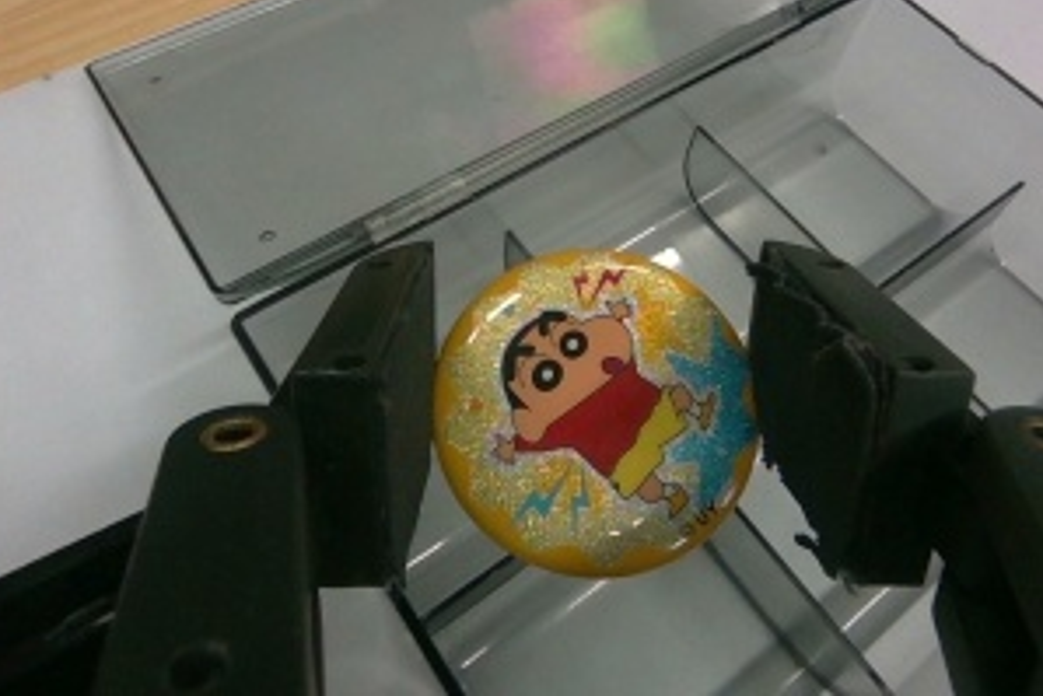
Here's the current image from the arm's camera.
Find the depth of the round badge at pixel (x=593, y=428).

The depth is 8.9 cm.

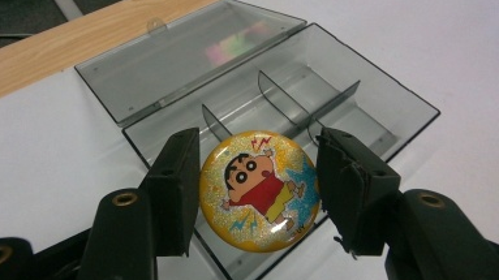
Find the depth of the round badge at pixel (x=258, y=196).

The depth is 8.8 cm.

